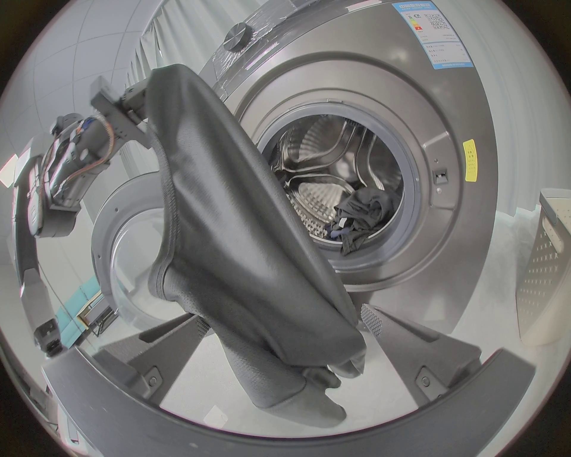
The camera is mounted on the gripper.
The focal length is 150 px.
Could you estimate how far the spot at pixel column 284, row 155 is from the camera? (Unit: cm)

58.1 cm

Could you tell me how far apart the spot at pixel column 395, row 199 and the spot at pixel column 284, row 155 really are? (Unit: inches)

17.4 in

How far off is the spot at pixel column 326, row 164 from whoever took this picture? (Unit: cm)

50.4 cm

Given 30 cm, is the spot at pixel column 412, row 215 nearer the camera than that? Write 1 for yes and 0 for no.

1

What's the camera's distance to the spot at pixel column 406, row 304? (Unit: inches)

10.9 in

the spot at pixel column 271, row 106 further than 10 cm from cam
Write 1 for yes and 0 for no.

1

